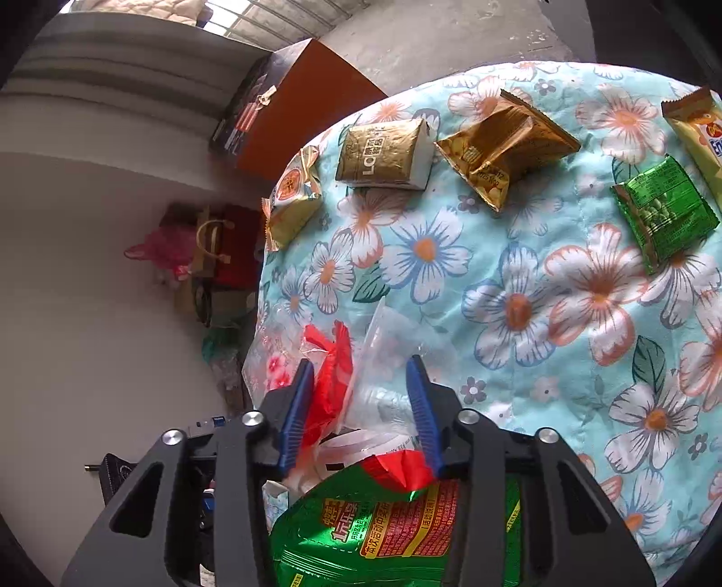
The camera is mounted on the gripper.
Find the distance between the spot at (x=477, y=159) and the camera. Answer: ~14.2cm.
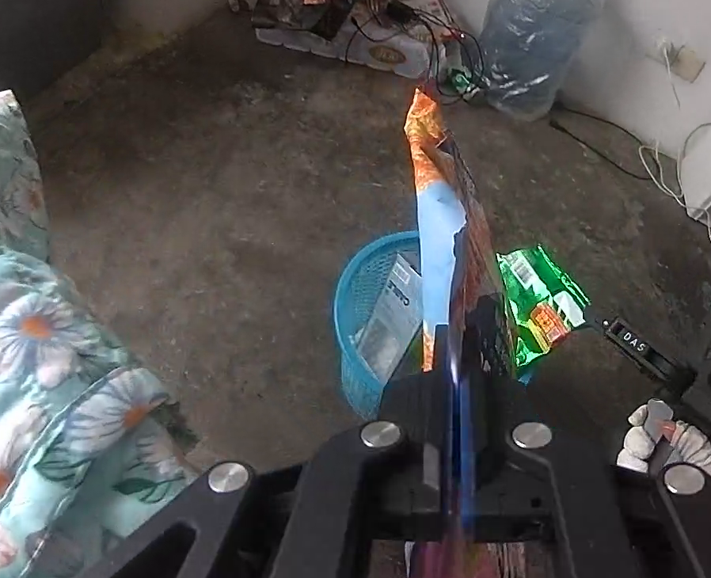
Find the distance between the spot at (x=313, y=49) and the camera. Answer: ~111.7cm.
